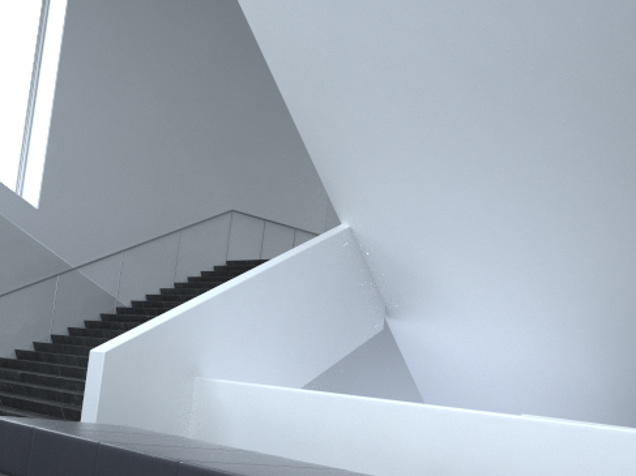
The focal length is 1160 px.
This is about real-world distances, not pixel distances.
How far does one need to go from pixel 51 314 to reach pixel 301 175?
7891 millimetres

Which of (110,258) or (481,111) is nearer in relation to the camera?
(481,111)

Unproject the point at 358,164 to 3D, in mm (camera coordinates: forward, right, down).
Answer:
(16504, 577, -1041)

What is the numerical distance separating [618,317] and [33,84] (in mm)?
12120

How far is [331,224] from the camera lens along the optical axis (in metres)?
27.5

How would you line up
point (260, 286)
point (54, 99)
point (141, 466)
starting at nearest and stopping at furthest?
point (141, 466), point (260, 286), point (54, 99)

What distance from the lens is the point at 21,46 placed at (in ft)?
69.5

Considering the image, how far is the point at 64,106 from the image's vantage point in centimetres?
2121

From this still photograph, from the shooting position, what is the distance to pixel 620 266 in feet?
42.9

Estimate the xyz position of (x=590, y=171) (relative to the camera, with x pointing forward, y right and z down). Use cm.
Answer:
(1220, 288, -70)

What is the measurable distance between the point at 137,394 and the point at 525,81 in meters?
5.80

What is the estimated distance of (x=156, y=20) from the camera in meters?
23.1

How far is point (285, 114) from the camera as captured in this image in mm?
26386

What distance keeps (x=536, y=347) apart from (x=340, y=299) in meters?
3.36

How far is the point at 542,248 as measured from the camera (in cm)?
1417

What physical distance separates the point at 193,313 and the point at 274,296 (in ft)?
6.56

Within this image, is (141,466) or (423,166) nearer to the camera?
(141,466)

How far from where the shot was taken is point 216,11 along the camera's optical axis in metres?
24.5

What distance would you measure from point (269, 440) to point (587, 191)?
454cm

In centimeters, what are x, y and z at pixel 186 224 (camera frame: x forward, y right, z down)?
(2383, -271, -27)

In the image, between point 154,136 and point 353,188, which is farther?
point 154,136

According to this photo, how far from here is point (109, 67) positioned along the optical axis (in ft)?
72.4

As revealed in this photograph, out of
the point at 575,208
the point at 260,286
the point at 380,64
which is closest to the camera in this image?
the point at 575,208
